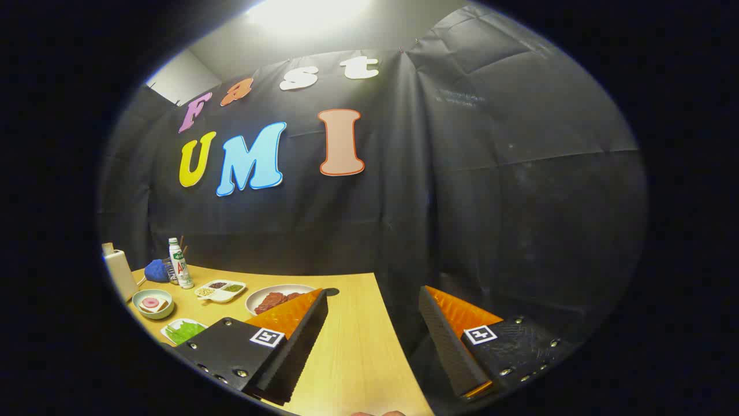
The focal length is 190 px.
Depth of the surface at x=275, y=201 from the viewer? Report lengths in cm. 61
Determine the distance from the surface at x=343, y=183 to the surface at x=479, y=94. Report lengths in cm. 68
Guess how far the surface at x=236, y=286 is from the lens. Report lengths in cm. 44
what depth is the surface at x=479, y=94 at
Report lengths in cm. 50
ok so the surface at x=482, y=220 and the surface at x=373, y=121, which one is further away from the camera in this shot surface at x=373, y=121
